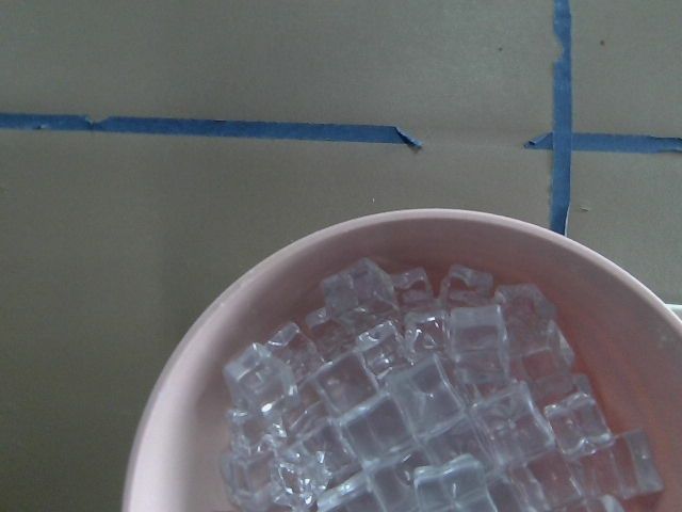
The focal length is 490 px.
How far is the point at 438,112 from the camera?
0.28 metres

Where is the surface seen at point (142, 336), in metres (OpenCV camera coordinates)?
(-0.111, 0.046, 0.274)

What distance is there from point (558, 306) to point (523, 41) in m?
0.17

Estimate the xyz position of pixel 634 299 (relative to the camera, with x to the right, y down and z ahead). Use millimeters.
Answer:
(96, 15, 162)

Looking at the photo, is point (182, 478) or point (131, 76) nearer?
point (182, 478)

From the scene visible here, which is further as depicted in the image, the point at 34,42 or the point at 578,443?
the point at 34,42

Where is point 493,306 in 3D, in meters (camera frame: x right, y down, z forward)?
(0.061, 0.021, 0.199)

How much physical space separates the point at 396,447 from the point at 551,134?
186 mm

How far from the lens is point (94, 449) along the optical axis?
10.54 inches

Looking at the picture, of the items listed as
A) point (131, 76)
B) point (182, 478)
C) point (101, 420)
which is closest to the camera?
point (182, 478)

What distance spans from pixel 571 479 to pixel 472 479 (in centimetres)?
3.8

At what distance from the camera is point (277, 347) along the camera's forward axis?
20.7 cm

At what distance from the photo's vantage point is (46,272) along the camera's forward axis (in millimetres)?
283

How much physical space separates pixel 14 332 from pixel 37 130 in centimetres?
12.0

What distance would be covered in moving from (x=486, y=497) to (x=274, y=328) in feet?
0.34

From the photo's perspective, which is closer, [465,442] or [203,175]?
[465,442]

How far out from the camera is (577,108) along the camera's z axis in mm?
272

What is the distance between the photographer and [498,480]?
0.19 metres

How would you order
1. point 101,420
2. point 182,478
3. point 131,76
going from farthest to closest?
point 131,76 > point 101,420 > point 182,478

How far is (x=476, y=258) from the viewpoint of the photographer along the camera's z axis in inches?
7.57

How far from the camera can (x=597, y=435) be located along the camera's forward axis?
0.19m

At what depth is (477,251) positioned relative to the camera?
0.19 metres

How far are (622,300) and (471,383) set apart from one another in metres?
0.06
